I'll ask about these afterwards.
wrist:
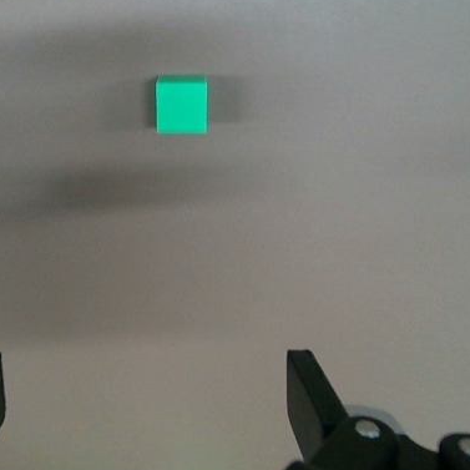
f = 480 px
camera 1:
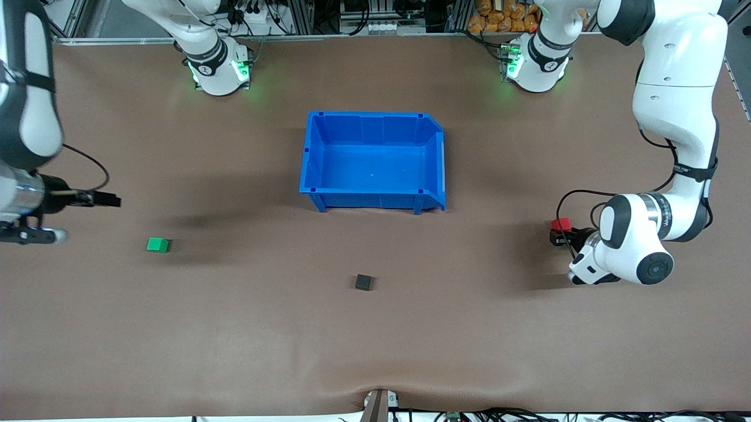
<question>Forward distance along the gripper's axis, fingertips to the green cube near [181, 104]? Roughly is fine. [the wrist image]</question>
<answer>185 mm</answer>
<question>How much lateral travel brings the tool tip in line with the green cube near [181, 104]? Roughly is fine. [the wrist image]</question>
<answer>15 mm to the right</answer>
